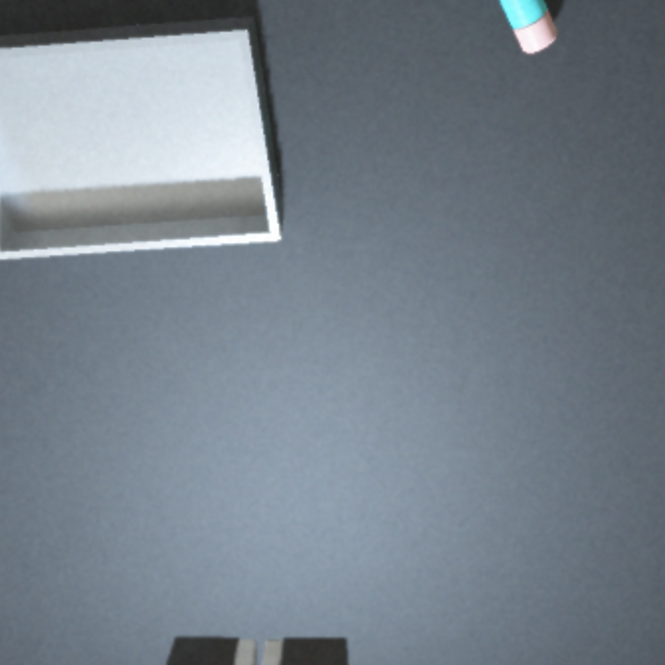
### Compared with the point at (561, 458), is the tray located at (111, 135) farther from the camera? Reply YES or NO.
NO

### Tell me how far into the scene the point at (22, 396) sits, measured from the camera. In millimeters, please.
Around 421 mm

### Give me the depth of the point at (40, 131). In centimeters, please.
Around 33 cm

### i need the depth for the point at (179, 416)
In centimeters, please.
Around 43 cm

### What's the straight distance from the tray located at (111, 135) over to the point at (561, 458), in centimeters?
Around 29 cm

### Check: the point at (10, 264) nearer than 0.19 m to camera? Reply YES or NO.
NO

